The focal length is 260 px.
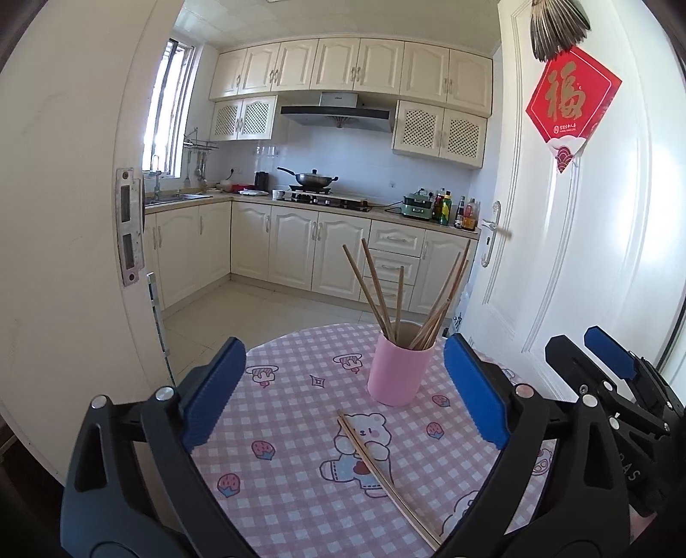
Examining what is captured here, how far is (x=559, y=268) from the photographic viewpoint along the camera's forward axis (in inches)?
19.20

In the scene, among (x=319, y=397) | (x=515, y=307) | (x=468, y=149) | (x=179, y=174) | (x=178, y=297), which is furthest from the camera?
(x=179, y=174)

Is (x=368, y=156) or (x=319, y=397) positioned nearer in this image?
(x=319, y=397)

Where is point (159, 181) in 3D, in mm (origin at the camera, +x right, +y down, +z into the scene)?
(-1557, -695, 1738)

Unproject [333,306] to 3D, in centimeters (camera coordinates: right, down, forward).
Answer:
(-9.5, 33.5, 211.6)

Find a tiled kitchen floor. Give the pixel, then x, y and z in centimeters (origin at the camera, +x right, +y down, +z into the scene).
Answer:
(266,304), at (-62.2, 31.4, 200.6)

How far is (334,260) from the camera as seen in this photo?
2.05 meters

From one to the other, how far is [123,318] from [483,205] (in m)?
2.07

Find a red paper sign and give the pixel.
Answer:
[571,97]

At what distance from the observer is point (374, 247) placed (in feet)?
6.41

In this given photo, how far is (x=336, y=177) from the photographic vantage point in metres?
2.22

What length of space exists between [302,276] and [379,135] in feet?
4.70

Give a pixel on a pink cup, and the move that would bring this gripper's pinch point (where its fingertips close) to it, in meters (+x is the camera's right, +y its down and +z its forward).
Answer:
(398, 371), offset (0.071, 0.107, 0.197)

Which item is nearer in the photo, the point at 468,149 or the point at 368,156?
the point at 468,149

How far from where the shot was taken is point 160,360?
31.8cm

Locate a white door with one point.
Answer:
[578, 240]

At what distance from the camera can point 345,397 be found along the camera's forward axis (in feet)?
1.18

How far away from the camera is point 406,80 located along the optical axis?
1669 mm

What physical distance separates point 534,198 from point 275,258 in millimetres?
1924

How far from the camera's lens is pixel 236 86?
1939mm

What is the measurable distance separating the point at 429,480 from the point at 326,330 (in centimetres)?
35.7

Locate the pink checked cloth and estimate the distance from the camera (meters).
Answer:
[291, 471], 0.225 meters
